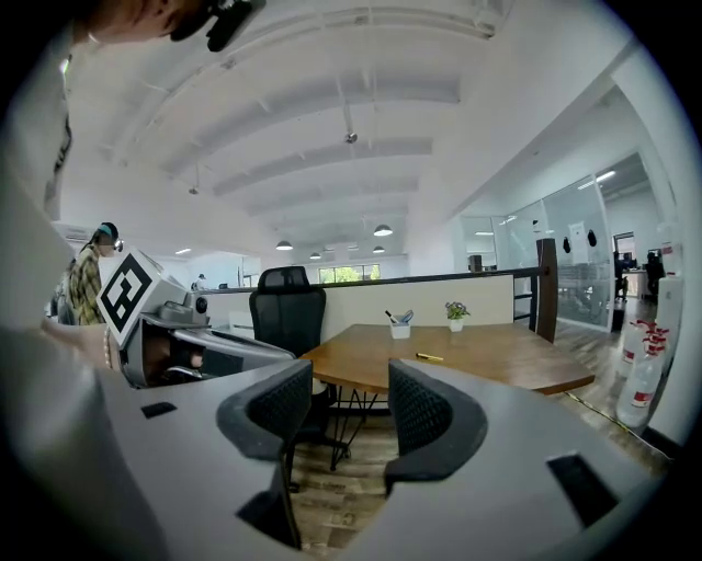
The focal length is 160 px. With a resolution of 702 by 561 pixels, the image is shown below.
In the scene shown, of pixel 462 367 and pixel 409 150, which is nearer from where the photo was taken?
pixel 462 367

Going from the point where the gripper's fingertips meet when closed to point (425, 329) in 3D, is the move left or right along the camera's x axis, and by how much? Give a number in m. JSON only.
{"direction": "right", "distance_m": 0.434}

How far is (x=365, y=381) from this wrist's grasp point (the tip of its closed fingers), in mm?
424

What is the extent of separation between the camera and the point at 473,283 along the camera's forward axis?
0.99m

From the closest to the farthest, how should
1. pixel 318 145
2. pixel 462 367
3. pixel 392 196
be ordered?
1. pixel 462 367
2. pixel 318 145
3. pixel 392 196

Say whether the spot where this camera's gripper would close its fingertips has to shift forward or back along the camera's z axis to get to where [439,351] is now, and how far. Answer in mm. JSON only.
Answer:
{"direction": "forward", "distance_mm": 459}

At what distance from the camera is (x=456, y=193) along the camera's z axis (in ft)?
7.79

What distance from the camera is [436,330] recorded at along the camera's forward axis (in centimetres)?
79.5

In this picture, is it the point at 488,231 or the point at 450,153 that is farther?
the point at 488,231

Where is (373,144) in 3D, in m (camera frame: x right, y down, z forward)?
(0.532, -2.685, 2.766)

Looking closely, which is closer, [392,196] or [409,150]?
[409,150]

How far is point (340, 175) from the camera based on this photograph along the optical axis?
360.4 cm

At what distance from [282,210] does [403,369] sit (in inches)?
222.29

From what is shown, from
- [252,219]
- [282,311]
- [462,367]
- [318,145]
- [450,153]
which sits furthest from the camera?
[252,219]

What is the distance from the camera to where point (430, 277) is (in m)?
1.07

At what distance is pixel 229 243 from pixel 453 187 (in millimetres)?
5967

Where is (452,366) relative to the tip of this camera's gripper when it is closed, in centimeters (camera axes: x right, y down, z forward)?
(34.7, 23.3, 33.7)

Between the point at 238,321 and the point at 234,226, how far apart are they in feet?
15.61

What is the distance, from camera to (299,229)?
19.226 ft

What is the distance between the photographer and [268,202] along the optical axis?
14.226 ft

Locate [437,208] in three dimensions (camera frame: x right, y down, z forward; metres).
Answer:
(1.997, -1.535, 3.251)

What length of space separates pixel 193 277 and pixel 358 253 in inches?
220.40

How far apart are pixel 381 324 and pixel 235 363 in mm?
980

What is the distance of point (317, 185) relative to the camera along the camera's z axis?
388.2 cm

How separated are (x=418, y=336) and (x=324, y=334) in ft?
2.08

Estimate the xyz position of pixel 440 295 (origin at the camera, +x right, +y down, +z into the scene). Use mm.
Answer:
(622, 116, 1014)

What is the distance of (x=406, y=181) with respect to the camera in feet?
12.56
